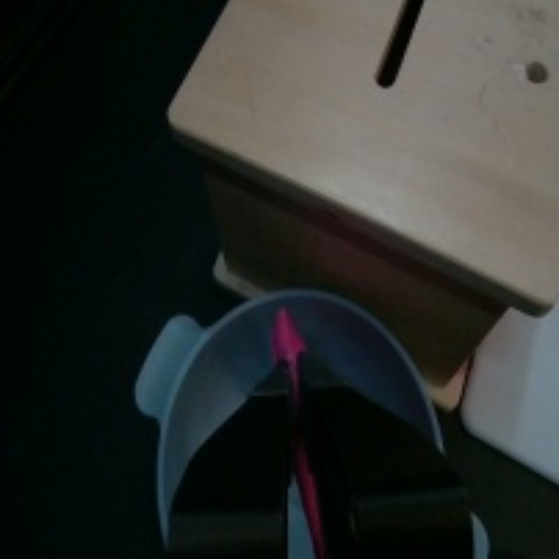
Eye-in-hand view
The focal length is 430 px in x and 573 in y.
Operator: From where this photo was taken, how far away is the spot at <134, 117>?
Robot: Around 13.0 in
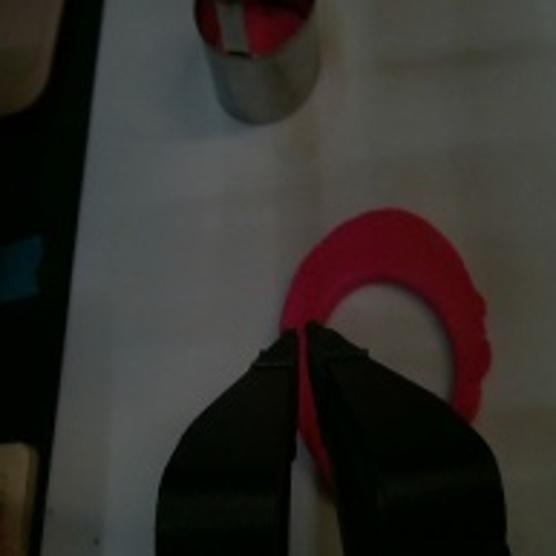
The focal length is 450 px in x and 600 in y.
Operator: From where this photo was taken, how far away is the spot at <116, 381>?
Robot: Around 7.2 in
